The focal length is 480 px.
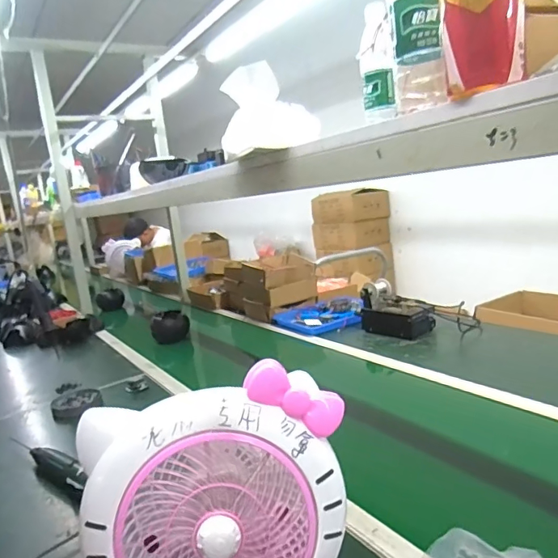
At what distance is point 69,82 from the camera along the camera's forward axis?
7.462ft

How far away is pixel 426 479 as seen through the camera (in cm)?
91.2

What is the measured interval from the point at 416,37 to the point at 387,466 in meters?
0.79

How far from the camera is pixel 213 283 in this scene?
7.408ft

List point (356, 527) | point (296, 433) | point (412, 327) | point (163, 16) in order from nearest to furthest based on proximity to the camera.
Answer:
point (296, 433), point (356, 527), point (412, 327), point (163, 16)

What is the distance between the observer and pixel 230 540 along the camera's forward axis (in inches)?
17.08

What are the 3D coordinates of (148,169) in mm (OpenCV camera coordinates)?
(-344, -289, 1258)

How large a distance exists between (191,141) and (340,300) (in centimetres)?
120.1

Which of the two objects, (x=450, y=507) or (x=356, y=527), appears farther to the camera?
(x=450, y=507)

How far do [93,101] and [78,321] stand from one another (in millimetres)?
1056

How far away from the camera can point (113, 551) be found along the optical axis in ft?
1.44

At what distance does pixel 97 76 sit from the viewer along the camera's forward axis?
84.29 inches

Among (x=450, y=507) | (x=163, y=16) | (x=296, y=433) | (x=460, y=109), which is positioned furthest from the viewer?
(x=163, y=16)

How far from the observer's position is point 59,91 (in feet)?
7.38

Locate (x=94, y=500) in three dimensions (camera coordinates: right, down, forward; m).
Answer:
(-0.174, 0.210, 0.451)

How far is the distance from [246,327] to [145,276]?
1.02 m

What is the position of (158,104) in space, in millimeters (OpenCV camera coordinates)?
(-546, -786, 2156)

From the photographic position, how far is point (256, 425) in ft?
1.51

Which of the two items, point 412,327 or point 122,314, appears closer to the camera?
point 412,327

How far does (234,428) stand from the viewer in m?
0.46

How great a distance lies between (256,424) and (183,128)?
210.1 cm

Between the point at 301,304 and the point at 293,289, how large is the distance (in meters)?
0.10

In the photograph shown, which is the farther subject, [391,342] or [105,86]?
[105,86]
